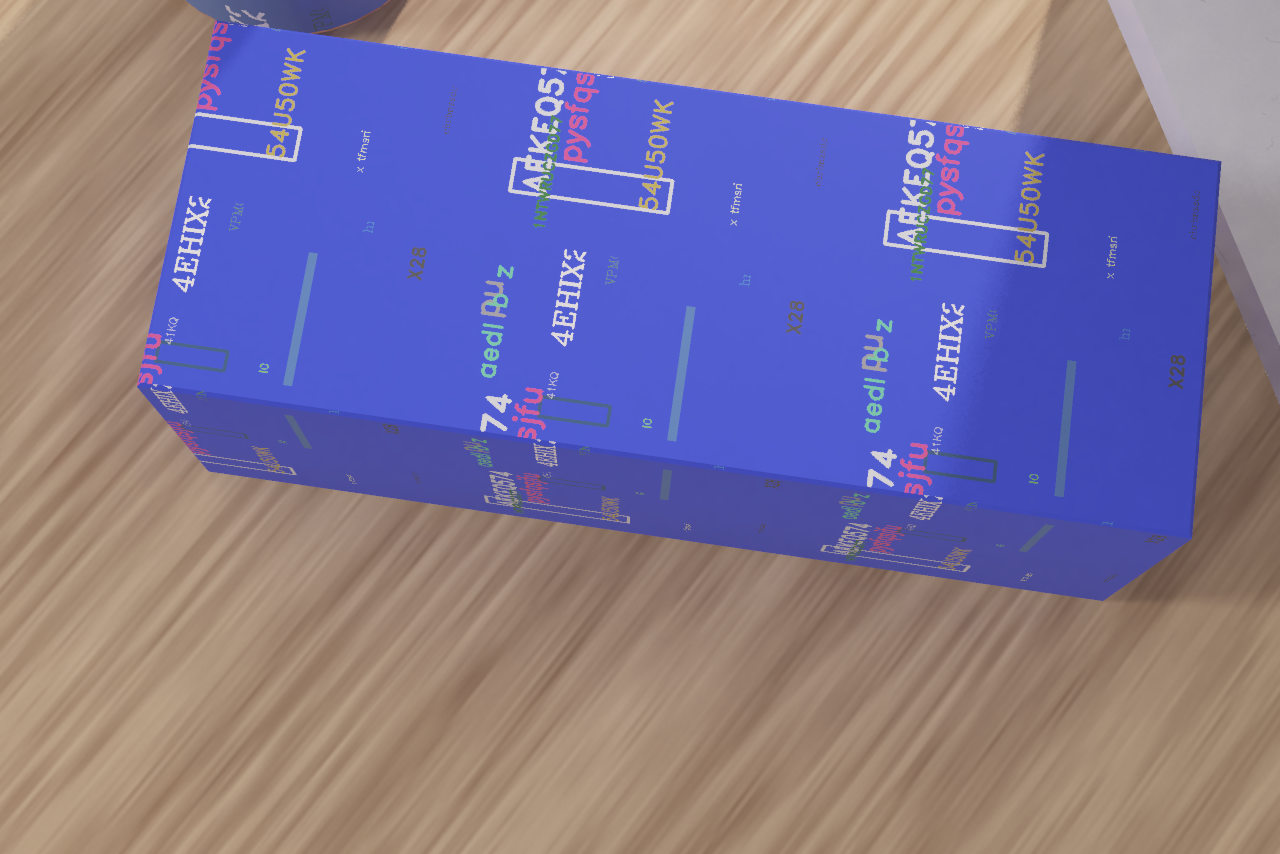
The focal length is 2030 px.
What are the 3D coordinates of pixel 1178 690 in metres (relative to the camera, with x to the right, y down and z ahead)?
(0.119, 0.058, 0.447)

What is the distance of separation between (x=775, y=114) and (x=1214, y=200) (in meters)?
0.09

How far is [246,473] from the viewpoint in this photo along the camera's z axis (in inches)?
17.78

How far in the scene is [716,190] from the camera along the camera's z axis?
0.40 meters

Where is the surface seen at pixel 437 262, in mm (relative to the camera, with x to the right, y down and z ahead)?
(-39, -32, 393)

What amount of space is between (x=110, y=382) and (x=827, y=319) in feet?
0.56

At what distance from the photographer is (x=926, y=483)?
0.38m

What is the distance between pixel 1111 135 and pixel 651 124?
135 millimetres

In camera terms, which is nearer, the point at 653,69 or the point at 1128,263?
the point at 1128,263

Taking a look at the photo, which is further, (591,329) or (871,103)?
(871,103)

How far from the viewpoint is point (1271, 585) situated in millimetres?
454

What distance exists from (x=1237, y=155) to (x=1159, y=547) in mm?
117

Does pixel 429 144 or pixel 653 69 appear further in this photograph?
pixel 653 69

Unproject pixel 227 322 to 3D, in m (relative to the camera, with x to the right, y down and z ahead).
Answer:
(-0.079, -0.020, 0.389)

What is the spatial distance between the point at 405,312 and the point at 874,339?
90mm

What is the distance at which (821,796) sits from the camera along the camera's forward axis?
44.1 cm

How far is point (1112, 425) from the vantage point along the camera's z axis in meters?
0.39

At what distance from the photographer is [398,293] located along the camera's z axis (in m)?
0.39

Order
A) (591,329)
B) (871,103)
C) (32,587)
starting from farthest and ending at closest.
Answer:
(871,103), (32,587), (591,329)

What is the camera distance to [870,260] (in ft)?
1.29

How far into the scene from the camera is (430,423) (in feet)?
1.26

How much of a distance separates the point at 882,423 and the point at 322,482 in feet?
0.44

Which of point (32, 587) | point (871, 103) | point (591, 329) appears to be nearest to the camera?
point (591, 329)
